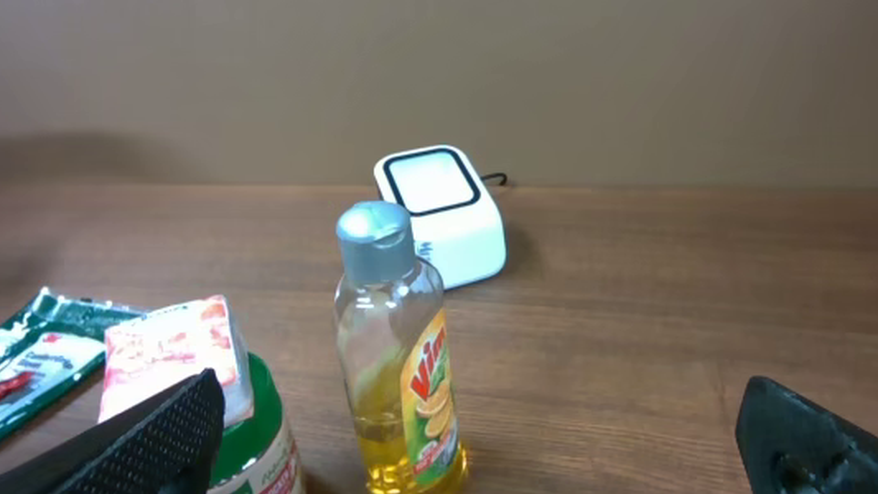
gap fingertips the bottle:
14.1 cm
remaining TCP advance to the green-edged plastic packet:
22.8 cm
